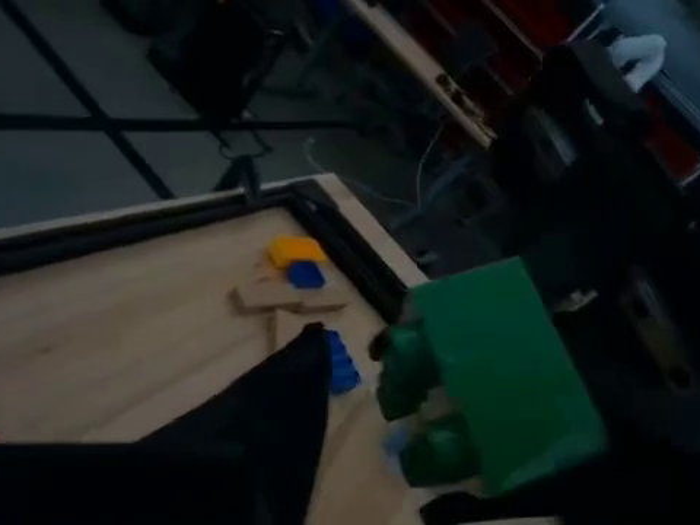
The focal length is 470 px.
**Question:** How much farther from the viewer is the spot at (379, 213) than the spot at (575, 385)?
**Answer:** It's 8.7 ft deeper.

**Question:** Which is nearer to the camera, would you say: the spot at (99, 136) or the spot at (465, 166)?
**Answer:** It's the spot at (99, 136).

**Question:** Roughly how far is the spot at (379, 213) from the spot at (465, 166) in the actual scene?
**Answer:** It's about 1.8 ft.

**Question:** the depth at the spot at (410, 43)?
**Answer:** 8.6 ft.

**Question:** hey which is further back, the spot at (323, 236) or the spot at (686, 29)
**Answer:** I'd go with the spot at (686, 29).

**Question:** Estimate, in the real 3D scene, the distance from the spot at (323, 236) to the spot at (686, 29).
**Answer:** Just about 11.1 ft.

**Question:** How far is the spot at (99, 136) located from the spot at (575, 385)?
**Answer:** Looks like 6.6 ft.

